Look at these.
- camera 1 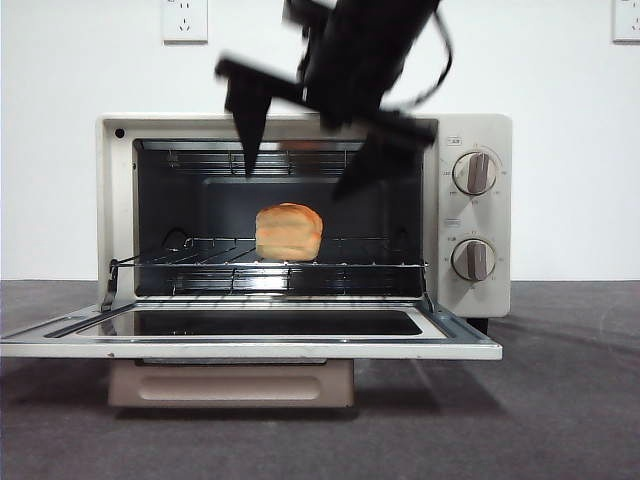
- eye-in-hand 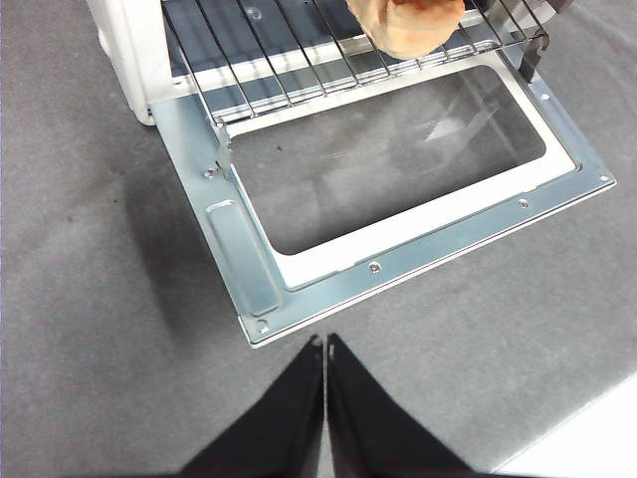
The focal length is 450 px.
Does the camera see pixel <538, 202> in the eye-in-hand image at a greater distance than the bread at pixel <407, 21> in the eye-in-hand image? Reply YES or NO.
YES.

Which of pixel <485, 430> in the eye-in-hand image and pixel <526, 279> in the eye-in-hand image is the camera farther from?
pixel <526, 279> in the eye-in-hand image

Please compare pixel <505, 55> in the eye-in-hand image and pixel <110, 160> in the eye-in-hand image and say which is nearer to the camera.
pixel <110, 160> in the eye-in-hand image

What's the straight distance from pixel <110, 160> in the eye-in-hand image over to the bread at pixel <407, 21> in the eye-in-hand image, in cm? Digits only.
21.0

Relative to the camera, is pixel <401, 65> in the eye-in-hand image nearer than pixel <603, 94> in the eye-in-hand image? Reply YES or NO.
YES.

